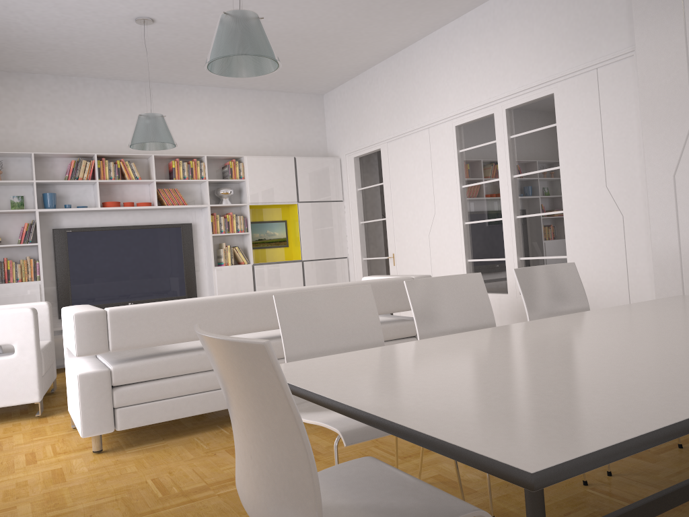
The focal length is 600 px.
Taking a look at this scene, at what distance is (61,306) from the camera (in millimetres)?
7050

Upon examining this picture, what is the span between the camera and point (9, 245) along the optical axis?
261 inches

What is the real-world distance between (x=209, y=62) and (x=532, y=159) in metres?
3.40

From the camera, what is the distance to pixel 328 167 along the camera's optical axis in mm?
8664

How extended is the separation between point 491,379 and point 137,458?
2.57 m

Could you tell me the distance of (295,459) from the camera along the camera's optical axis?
3.88 feet

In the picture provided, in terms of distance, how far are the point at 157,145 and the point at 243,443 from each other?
5.14 metres

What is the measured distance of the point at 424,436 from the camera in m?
1.14

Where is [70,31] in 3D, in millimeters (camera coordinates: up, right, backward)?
(2155, -2762, -6010)

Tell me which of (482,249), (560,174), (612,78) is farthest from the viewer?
(482,249)

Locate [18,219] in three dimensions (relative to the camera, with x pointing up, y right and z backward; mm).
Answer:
(313, -3794, -6943)

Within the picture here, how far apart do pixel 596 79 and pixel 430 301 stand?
322 centimetres

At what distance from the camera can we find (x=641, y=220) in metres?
4.72

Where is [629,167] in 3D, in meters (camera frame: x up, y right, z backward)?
(0.63, 2.29, -4.79)

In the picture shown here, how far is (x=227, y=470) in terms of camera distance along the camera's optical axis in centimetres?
309

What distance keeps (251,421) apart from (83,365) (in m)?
2.80

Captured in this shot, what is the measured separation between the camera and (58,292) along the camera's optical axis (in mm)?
7036

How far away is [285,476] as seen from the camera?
1223 millimetres

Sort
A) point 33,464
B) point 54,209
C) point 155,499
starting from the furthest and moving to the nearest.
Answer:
point 54,209, point 33,464, point 155,499

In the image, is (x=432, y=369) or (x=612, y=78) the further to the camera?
(x=612, y=78)

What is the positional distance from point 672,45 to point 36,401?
534 cm

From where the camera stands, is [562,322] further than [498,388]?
Yes

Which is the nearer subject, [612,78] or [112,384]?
[112,384]
